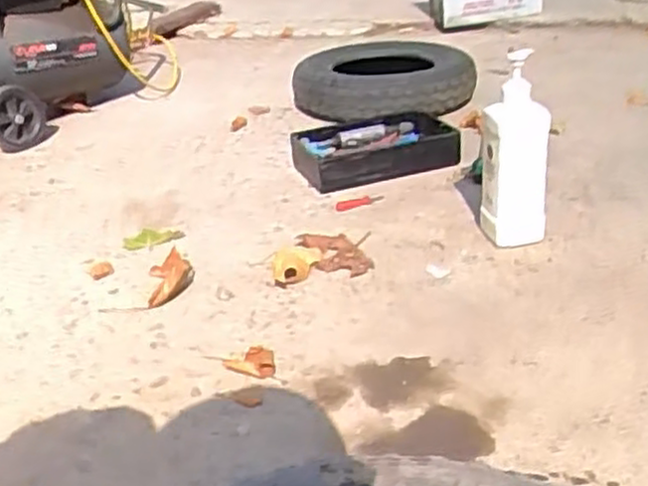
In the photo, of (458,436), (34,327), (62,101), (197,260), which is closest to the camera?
(458,436)

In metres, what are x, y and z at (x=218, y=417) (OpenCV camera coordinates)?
(-0.123, 0.203, 0.888)

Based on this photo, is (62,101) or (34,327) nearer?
(34,327)

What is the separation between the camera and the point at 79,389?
3.145 feet

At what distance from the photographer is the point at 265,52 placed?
7.838 feet

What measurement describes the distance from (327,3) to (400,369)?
1.61 metres

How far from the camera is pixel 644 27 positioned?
1.85 m

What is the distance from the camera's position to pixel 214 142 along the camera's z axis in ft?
5.62

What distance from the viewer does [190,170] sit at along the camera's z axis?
160.2 cm

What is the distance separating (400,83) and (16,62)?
882 mm

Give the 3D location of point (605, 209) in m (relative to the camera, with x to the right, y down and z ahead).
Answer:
(0.434, -0.052, 1.188)

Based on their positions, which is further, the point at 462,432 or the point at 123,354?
the point at 123,354

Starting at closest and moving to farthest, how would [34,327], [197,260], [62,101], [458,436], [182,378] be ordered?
[458,436], [182,378], [34,327], [197,260], [62,101]

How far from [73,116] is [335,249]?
43.24 inches

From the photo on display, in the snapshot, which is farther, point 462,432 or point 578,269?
point 578,269

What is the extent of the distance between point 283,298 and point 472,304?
0.861 feet

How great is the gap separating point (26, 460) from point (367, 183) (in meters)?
0.74

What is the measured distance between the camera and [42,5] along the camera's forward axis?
5.807ft

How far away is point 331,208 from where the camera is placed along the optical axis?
1.33 metres

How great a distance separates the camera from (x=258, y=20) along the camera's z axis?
2.45 metres

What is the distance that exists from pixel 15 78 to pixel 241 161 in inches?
23.42

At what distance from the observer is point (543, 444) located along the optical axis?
0.79m

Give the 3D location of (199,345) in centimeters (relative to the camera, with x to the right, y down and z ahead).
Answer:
(-16.6, 13.6, 101.9)
